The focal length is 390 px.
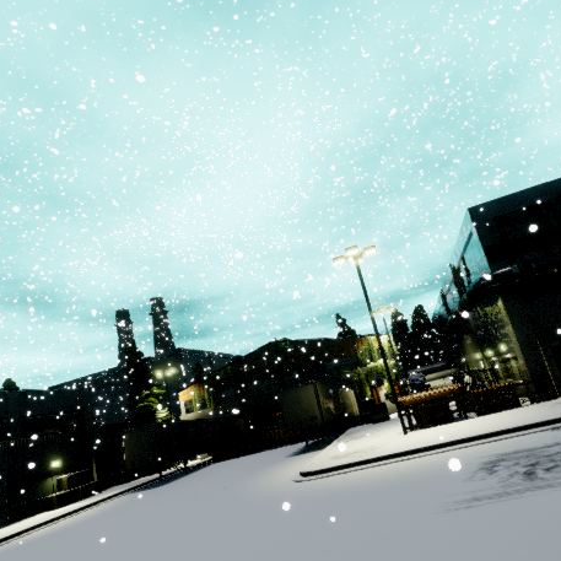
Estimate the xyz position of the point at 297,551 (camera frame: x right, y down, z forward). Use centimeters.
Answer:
(39, 579, 776)

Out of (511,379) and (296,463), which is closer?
(296,463)

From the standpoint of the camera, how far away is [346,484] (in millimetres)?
12575

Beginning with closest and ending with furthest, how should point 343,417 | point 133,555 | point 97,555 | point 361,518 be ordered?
point 361,518 < point 133,555 < point 97,555 < point 343,417

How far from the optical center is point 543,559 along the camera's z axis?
4920mm

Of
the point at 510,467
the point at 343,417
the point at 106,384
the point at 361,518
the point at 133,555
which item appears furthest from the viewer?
the point at 106,384

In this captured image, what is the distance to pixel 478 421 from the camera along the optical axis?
16.7 meters

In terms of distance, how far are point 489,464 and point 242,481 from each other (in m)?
12.6

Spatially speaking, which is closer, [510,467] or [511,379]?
[510,467]

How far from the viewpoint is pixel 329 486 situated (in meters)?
12.9

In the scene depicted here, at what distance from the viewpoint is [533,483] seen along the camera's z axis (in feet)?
26.2

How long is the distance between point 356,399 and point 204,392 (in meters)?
17.0

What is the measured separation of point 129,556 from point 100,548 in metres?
2.87

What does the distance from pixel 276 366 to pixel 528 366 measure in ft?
86.9

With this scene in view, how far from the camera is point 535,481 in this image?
26.3ft

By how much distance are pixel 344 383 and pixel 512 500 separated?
31.7 m

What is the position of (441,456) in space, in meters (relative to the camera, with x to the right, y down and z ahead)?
(5.77, 6.36, 13.00)

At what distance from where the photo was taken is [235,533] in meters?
10.3

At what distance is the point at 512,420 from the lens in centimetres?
1474

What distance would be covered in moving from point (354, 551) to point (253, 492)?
944cm

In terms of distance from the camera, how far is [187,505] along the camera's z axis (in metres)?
16.6

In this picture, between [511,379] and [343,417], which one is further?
[343,417]

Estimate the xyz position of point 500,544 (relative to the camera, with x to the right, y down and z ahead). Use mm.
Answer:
(3566, 4309, 5687)
